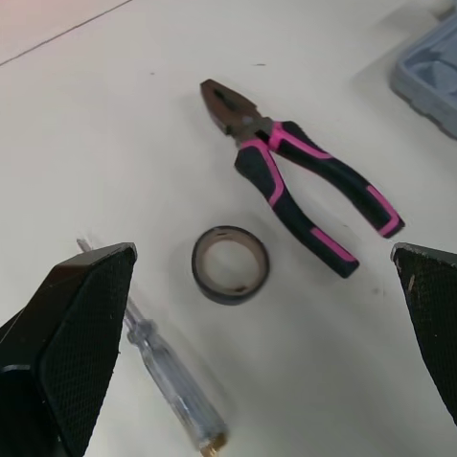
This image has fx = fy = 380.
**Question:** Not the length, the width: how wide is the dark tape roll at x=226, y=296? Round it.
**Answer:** 4 centimeters

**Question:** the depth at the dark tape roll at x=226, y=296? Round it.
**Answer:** It's roughly 20 centimeters from the lens.

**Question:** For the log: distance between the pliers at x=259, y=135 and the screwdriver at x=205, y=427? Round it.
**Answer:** It's about 16 centimeters.

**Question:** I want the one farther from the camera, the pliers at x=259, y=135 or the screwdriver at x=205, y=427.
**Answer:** I'd go with the pliers.

